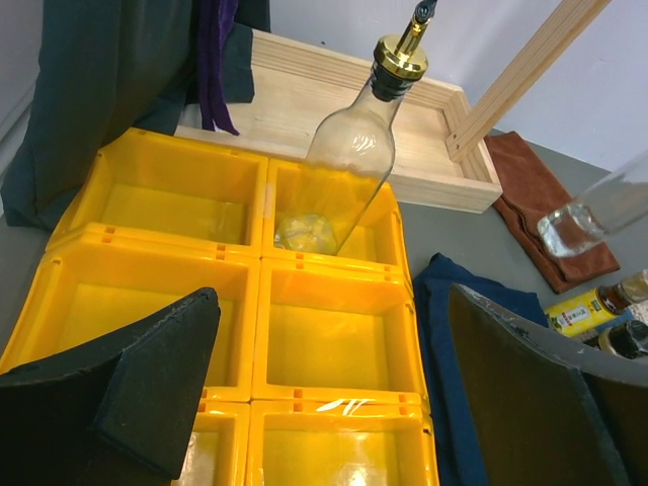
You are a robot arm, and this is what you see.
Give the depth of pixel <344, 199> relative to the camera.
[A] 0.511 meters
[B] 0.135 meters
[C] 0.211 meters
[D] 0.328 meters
D

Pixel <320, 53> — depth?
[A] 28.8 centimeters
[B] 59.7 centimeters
B

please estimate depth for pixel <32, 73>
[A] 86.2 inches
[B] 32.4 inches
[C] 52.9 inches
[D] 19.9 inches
D

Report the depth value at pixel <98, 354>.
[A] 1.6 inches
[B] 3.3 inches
B

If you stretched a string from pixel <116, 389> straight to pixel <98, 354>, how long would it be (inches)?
0.3 inches

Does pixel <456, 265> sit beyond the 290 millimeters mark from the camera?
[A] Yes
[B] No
A

